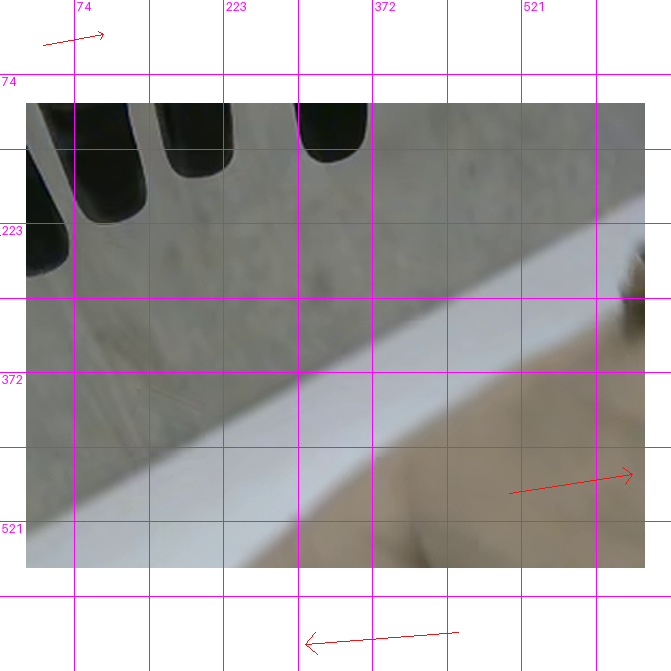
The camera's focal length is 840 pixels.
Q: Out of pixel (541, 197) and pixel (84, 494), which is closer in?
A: pixel (84, 494)
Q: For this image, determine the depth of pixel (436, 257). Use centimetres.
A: 83.6 cm
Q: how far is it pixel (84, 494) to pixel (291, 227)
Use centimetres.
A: 29.4 cm
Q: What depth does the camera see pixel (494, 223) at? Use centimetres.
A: 86.5 cm
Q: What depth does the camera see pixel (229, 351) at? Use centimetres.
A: 74.3 cm
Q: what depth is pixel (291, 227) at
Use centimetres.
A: 76.5 cm
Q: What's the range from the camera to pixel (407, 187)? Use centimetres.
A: 81.7 cm
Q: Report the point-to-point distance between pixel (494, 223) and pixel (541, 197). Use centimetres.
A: 6.6 cm
